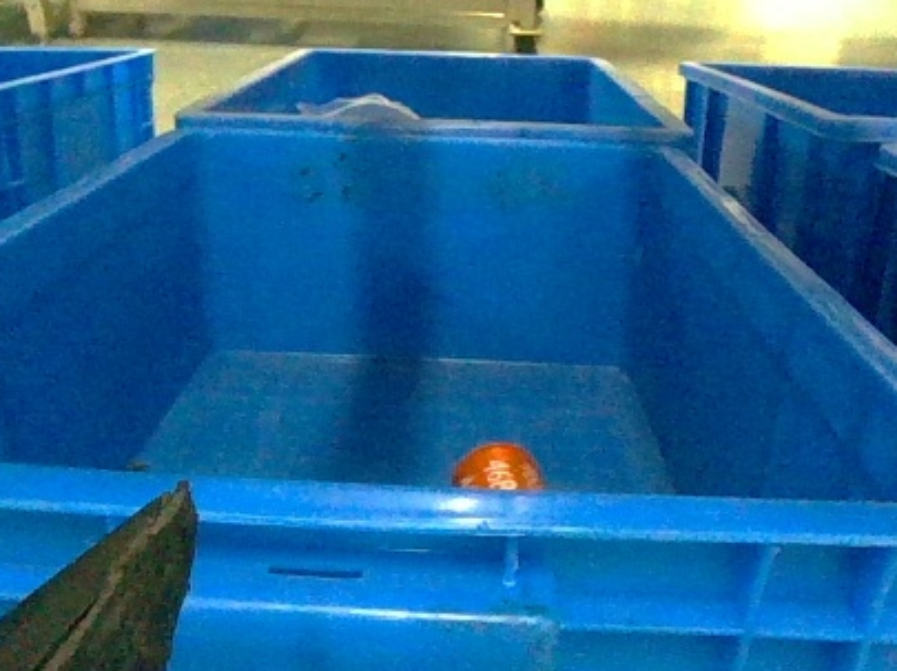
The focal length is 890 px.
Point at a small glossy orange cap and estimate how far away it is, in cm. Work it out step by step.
Position in the image: (495, 468)
Opposite edges: (457, 466), (541, 466)
Size in the image = 541 − 457 = 84 px
Real size ≈ 4.1 cm
Distance = focal length × real size / size in the image = 890 × 4.1 / 84 = 43.4 cm
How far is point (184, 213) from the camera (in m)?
0.560
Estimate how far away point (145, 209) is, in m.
0.491
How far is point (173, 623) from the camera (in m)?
0.097
